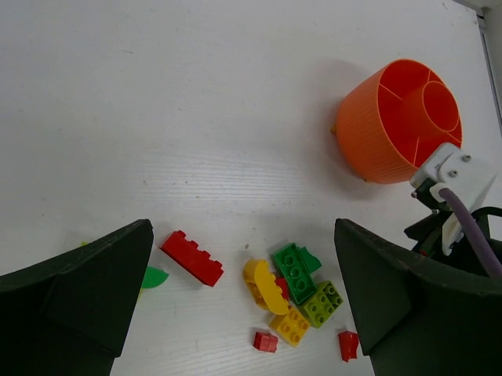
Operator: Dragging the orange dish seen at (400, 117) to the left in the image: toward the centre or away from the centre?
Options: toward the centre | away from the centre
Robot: toward the centre
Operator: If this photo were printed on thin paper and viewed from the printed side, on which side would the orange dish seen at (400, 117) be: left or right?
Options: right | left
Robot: right
